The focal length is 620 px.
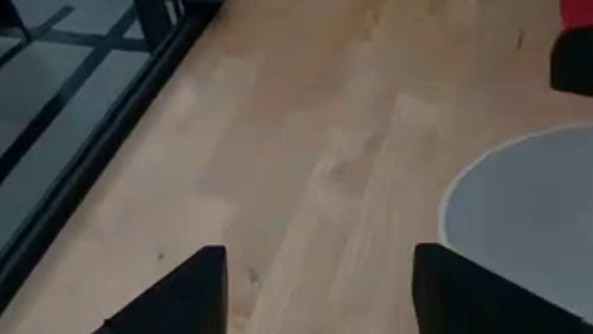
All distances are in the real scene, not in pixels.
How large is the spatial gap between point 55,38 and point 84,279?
1894 mm

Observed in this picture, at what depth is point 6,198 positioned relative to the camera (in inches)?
63.66

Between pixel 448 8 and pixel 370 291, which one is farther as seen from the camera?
pixel 448 8

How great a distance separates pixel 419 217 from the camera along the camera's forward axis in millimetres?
433

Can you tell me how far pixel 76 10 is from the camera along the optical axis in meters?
2.182

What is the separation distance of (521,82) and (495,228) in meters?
0.259

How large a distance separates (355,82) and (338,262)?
0.186 m

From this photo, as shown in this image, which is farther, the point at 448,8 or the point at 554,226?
the point at 448,8

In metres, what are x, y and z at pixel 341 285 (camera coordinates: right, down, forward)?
(0.029, 0.077, 0.402)

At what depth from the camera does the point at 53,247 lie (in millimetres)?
445

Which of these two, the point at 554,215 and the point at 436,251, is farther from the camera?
the point at 554,215

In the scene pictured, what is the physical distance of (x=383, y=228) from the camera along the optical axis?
1.409ft

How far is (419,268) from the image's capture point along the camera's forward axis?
4.12 inches

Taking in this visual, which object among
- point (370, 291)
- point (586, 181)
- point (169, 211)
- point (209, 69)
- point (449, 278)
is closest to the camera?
point (449, 278)

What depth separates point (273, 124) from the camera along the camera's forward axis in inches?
20.14

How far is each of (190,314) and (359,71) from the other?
1.599 feet

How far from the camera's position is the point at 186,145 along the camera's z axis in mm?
506

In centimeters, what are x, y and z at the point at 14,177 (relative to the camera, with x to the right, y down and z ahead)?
(-79.0, 2.9, 166.8)

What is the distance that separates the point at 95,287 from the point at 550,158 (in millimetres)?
300

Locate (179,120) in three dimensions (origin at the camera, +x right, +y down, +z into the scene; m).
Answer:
(-0.102, -0.040, 0.527)

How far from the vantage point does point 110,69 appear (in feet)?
6.403

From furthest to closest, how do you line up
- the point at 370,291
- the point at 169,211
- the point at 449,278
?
the point at 169,211
the point at 370,291
the point at 449,278
